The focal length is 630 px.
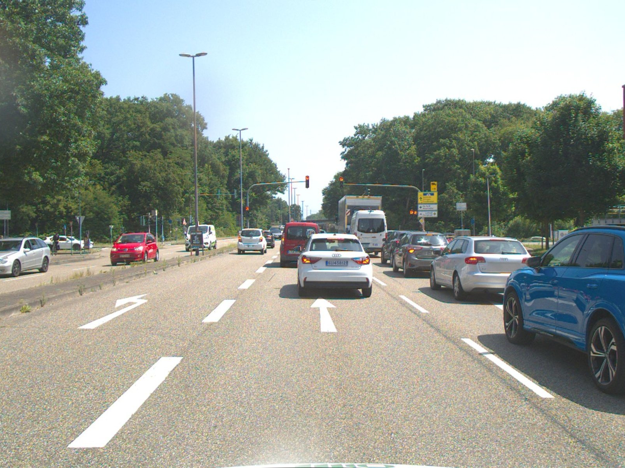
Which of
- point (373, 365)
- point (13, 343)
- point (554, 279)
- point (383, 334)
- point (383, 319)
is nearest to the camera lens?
point (373, 365)

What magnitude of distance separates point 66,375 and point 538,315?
18.6 ft

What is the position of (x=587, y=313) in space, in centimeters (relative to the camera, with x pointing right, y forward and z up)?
(291, 669, -81)

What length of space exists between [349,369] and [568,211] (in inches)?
1217

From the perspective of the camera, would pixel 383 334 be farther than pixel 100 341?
Yes

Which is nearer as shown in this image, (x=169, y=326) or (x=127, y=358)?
(x=127, y=358)

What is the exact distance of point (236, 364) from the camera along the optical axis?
7.16 meters

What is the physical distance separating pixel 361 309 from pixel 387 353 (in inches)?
161

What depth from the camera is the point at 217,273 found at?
2128 centimetres

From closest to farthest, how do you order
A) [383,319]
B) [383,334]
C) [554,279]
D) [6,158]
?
[554,279]
[383,334]
[383,319]
[6,158]

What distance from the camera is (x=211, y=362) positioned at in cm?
716

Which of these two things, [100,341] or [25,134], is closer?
[100,341]

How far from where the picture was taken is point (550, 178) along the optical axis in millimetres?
33947

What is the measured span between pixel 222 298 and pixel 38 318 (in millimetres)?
4272

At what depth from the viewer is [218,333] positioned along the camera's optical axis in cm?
922

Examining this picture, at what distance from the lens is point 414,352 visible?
792 centimetres

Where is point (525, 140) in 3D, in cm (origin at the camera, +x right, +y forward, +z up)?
(1348, 3977, 562)

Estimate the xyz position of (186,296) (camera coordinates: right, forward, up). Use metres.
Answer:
(-2.85, 14.25, -1.34)

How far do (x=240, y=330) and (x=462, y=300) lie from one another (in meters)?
6.19

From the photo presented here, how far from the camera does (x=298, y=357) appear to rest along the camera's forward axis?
24.9ft

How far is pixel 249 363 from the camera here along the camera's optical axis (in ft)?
23.6

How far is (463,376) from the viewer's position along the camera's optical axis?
6608mm

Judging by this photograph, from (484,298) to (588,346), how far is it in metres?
7.93
